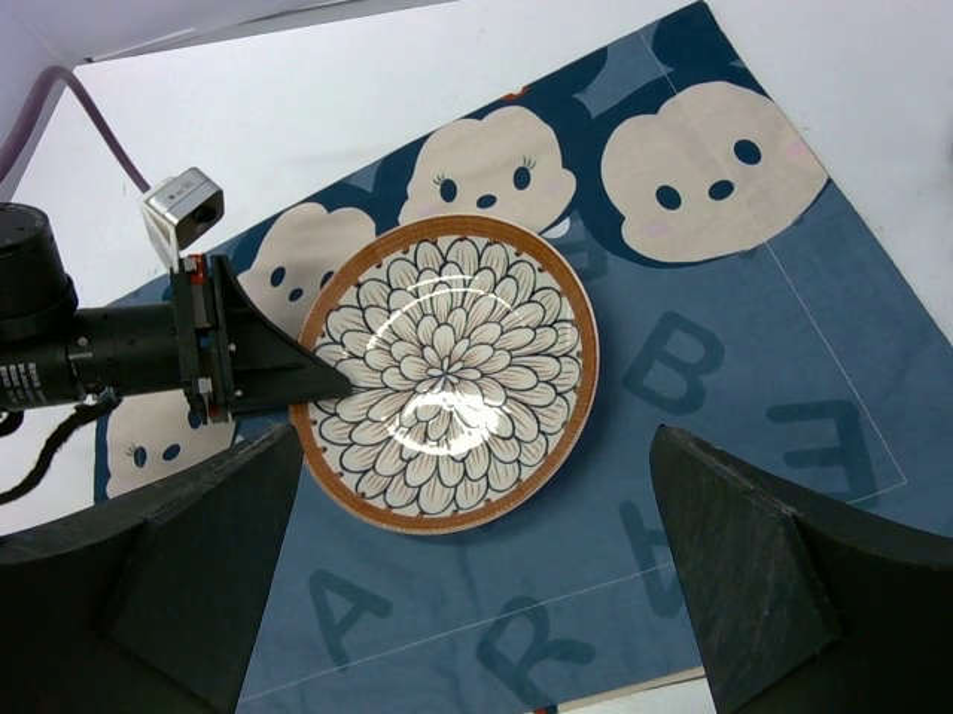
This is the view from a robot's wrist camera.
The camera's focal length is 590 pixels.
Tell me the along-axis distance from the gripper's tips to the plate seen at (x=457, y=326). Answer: approx. 7.6 inches
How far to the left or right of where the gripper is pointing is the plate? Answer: left: 0.4 inches
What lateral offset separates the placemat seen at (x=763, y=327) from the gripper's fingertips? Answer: right: 6.5 inches
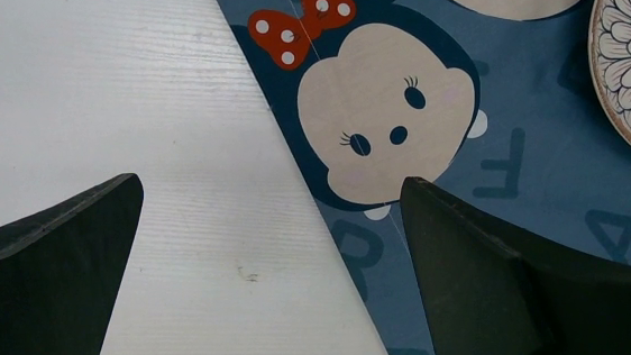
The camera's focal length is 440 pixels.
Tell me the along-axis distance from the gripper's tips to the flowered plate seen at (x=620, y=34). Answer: approx. 7.5 inches
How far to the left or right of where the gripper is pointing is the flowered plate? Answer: right: 10.3 inches
